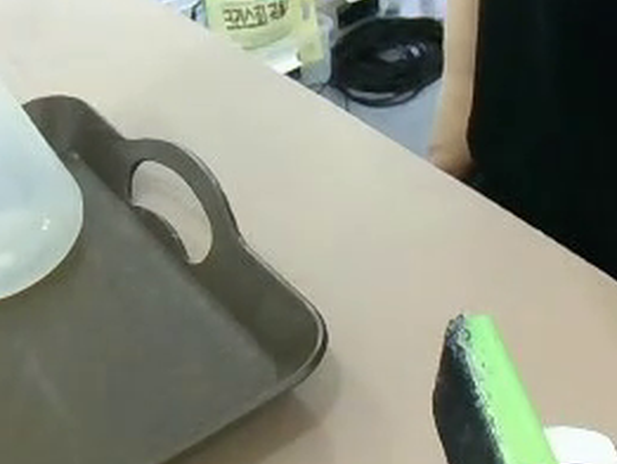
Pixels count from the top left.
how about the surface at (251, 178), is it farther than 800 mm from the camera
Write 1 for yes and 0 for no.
0
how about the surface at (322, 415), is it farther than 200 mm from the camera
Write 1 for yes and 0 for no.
1
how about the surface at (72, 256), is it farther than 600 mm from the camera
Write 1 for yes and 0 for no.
0
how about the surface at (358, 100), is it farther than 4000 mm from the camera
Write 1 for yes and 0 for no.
0
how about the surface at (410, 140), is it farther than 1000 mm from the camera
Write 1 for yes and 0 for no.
1
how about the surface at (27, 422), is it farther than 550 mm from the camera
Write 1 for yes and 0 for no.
0
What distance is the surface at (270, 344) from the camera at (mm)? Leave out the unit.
351
